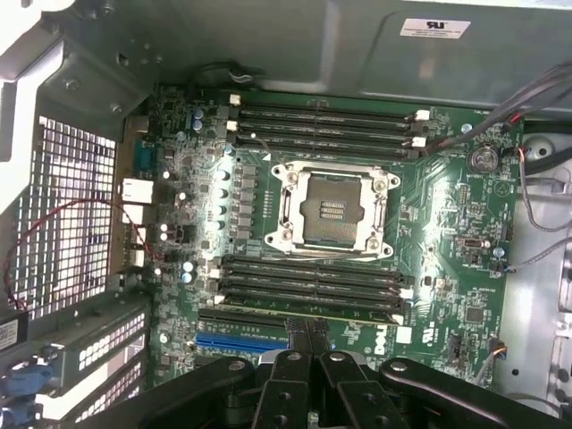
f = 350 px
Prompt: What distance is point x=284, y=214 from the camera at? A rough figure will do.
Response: 286 mm

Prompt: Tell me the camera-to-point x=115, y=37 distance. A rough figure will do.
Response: 193 mm

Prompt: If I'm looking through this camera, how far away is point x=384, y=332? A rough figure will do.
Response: 286 mm

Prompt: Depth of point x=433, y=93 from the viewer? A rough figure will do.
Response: 261 mm

